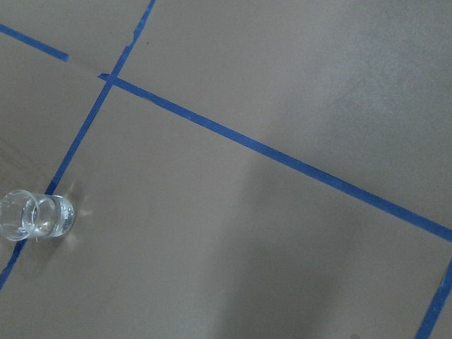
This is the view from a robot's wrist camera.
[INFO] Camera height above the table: 12.9 in
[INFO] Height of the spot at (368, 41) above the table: 0.0 in
